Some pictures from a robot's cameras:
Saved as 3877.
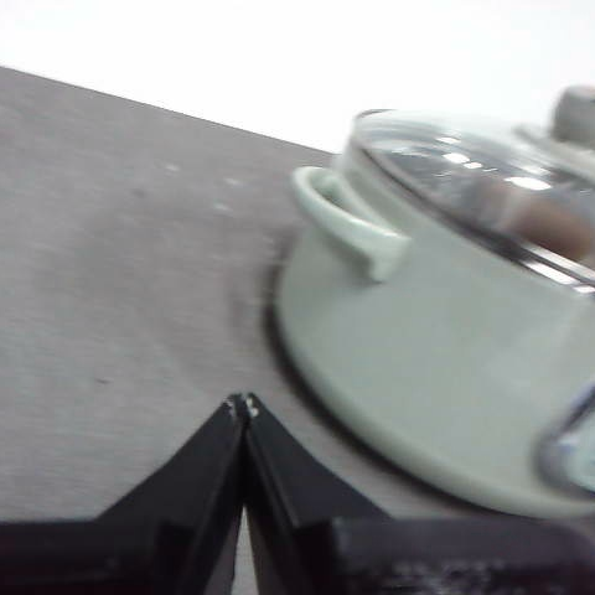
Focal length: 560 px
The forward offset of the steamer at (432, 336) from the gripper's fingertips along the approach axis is 116 millimeters.
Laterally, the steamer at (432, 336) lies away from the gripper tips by 85 millimeters right.
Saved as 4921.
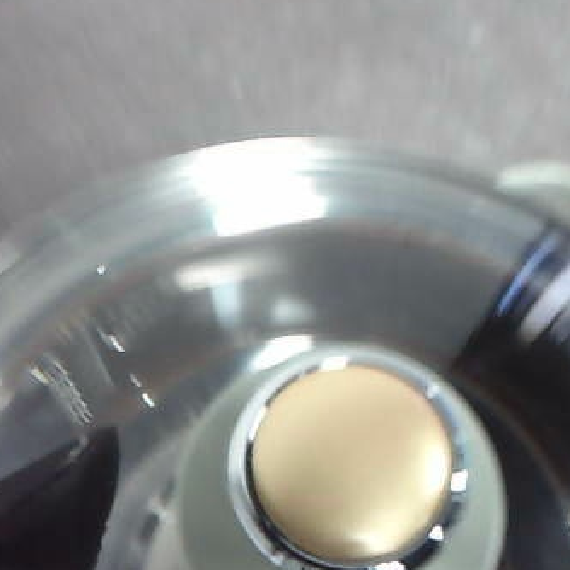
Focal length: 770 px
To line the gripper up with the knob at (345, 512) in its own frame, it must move 19 millimeters down.
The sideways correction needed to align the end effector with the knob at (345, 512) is 7 millimeters left.
